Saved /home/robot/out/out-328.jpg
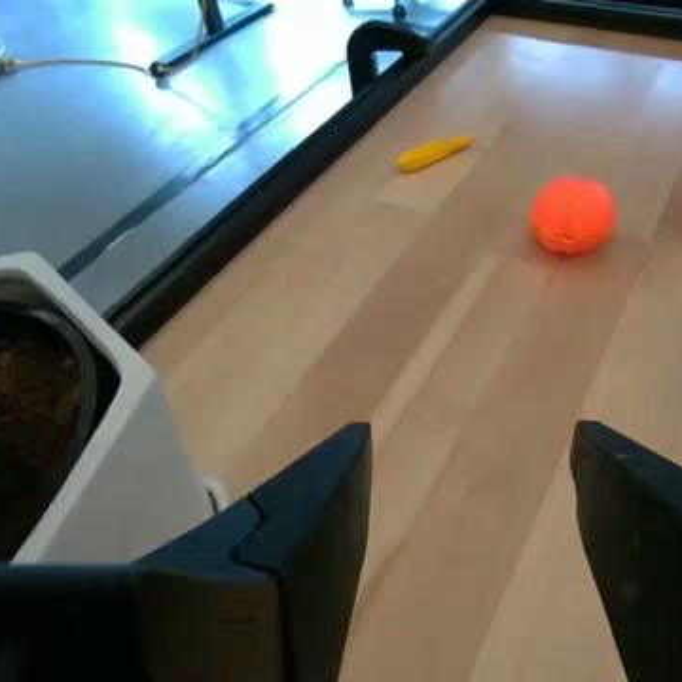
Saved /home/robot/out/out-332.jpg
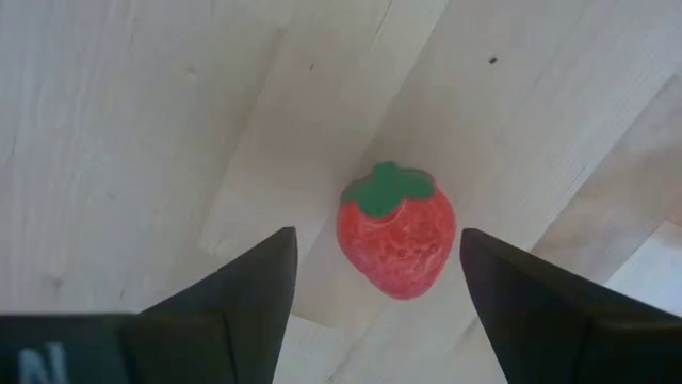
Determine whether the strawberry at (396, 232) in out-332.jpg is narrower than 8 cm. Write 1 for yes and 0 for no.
1
